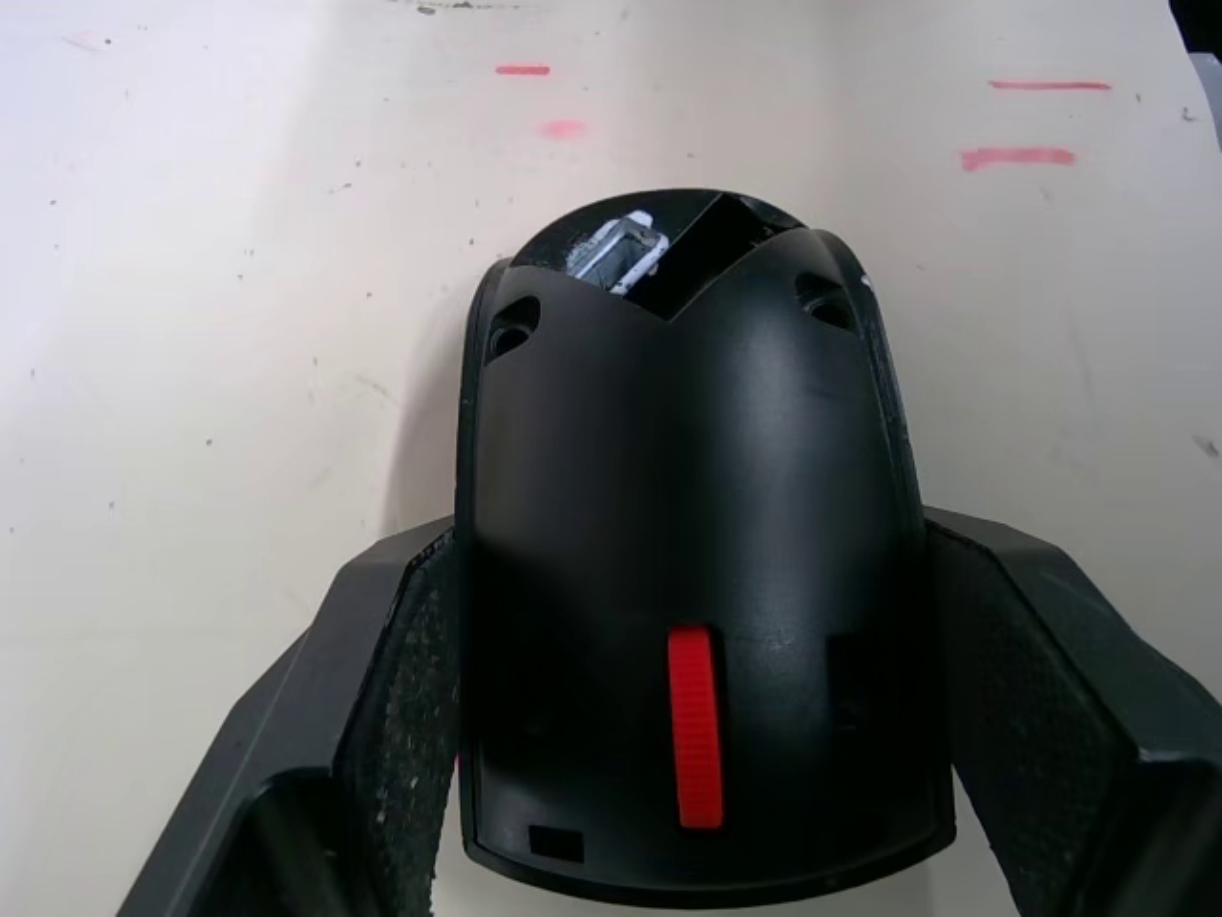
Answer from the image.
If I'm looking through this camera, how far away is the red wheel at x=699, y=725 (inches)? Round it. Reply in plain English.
Looking through the camera, the red wheel at x=699, y=725 is about 3 inches away.
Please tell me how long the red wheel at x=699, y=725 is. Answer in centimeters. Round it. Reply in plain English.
The estimated length of the red wheel at x=699, y=725 is 2 centimeters.
